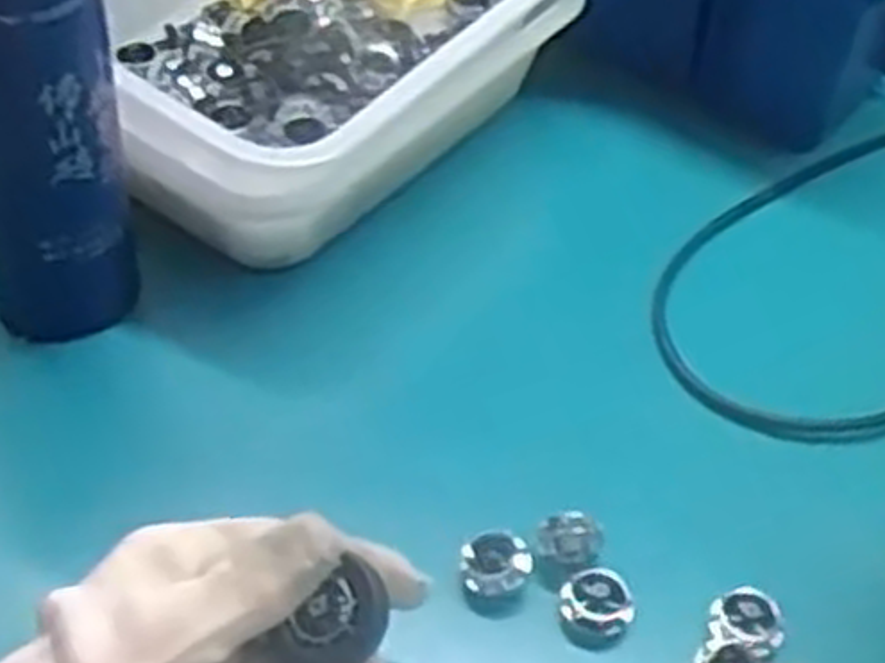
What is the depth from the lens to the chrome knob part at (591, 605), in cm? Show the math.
Edge pixels: (557, 604), (635, 604)
Physical size parallel to the image plane ~ 2.8 cm
Size in pixels = 635 - 557 = 78 px
Focal length ~ 1400 px
Distance from the camera = focal length * physical size / size in pixels = 1400 * 2.8 / 78 = 50.3 cm
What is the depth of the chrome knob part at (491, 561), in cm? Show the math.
Edge pixels: (458, 565), (534, 565)
Physical size parallel to the image plane ~ 2.8 cm
Size in pixels = 534 - 458 = 76 px
Distance from the camera = focal length * physical size / size in pixels = 1400 * 2.8 / 76 = 51.6 cm
